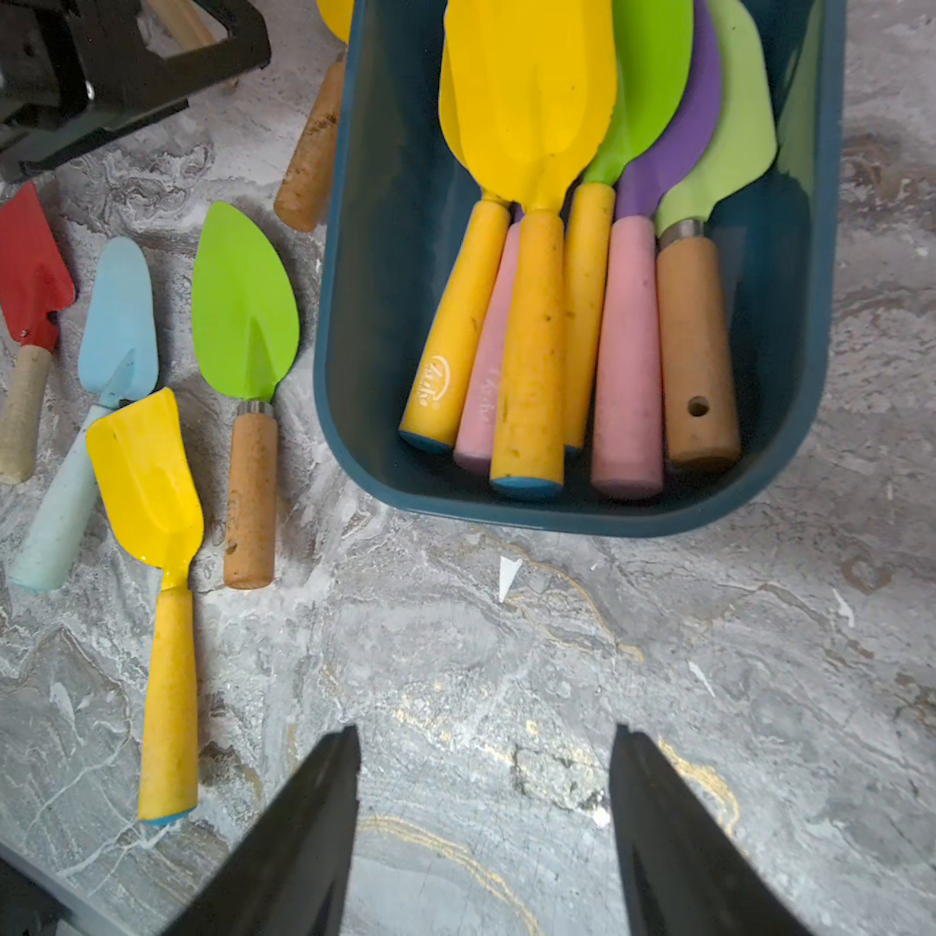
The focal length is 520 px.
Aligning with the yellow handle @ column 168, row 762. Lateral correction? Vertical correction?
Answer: left 156 mm, down 146 mm
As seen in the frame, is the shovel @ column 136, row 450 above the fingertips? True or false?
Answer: true
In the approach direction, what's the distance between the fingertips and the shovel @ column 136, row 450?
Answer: about 197 mm
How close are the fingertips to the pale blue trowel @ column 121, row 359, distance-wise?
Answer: about 332 mm
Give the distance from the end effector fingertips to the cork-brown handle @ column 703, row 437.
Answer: about 119 mm
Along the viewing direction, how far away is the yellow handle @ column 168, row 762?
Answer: about 253 mm
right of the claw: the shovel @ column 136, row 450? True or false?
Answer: false
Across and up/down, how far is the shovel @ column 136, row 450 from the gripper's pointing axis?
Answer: left 196 mm, down 36 mm
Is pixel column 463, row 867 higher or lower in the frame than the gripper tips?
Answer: lower
